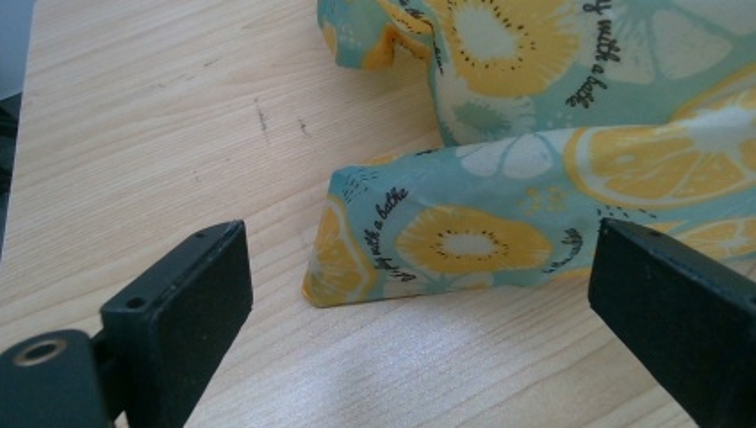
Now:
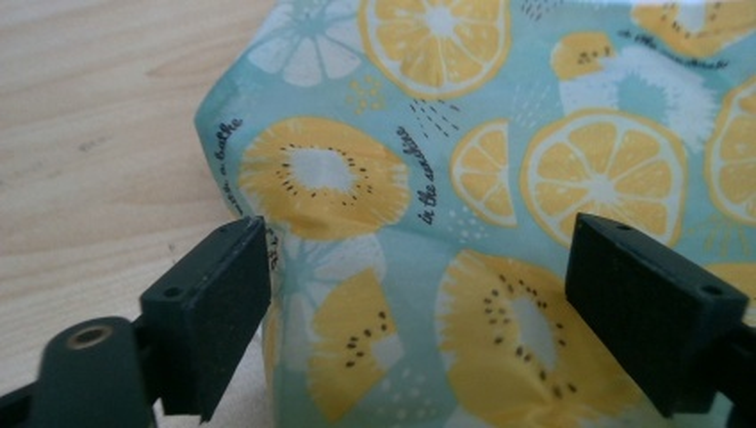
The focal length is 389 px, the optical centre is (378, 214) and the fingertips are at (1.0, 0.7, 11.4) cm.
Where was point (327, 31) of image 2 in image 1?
out of view
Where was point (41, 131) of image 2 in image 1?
[184, 61]
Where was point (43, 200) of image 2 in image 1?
[184, 90]
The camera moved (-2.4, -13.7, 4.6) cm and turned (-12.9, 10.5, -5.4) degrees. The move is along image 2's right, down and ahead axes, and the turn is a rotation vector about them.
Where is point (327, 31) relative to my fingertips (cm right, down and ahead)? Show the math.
Match in image 1: out of view, so can't triangulate
Depth by eye ≈ 11.3 cm
Right of the camera = (x - centre x) × depth / focal length = (327 - 378) × 11.3 / 389 = -1.5 cm
Down from the camera = (y - centre y) × depth / focal length = (31 - 214) × 11.3 / 389 = -5.3 cm
From the fingertips = (right, down, depth) - fingertips = (-1.5, -5.3, 11.3) - (1.0, 0.7, 11.4) = (-2.5, -6.0, -0.1) cm
Between the fingers? no
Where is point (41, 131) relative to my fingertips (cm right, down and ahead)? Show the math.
Match in image 1: (184, 61)
Lens distortion: small
Without the rotation = (184, 61) rotated by (12.9, -10.5, 5.4) degrees = (72, -110)
Parallax in y = -110 - 131 = -241 px
Pixels from centre = -110 - 214 = -324 px
Depth = (focal length × move down - pixels from centre × move ahead) / parallax = (389 × (-13.7) - (-324) × 4.6) / (-241) = (-5329.3 - (-1490.4)) / (-241) = -3838.9 / (-241) = 15.9 cm
Right of the camera = (x - centre x) × depth / focal length = (41 - 378) × 15.9 / 389 = -13.8 cm
Down from the camera = (y - centre y) × depth / focal length = (131 - 214) × 15.9 / 389 = -3.4 cm
From the fingertips = (right, down, depth) - fingertips = (-13.8, -3.4, 15.9) - (1.0, 0.7, 11.4) = (-14.8, -4.1, 4.5) cm
Between the fingers? no
